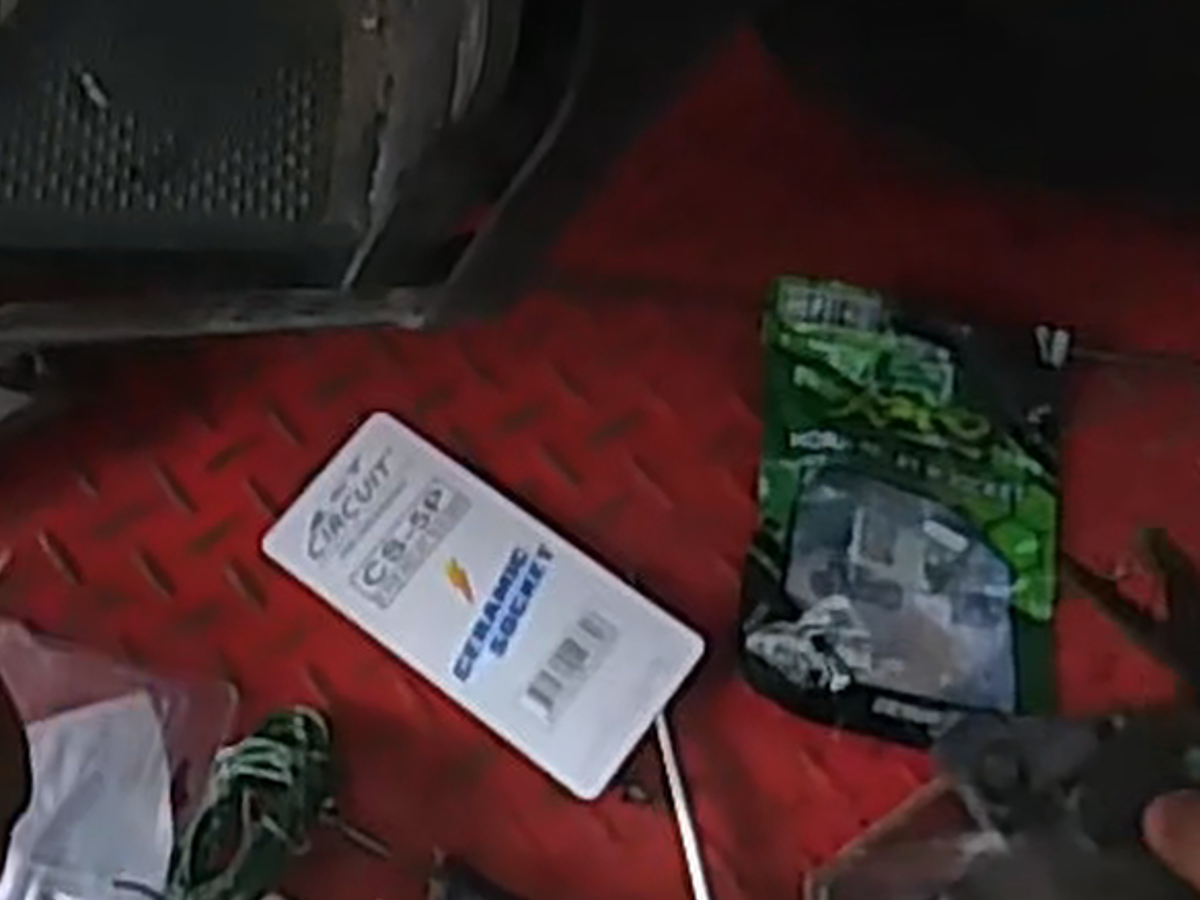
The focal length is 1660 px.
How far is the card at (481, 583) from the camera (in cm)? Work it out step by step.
Edges: (314, 478), (651, 730)
True span ~ 14.8 cm
Span in the image = sqrt((651 - 314)**2 + (730 - 478)**2) = 421 px
Depth = focal length * true span / span in the image = 1660 * 14.8 / 421 = 58.4 cm
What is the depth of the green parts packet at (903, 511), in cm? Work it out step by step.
Edges: (903, 302), (903, 745)
True span ~ 15.6 cm
Span in the image = 745 - 302 = 443 px
Depth = focal length * true span / span in the image = 1660 * 15.6 / 443 = 58.5 cm
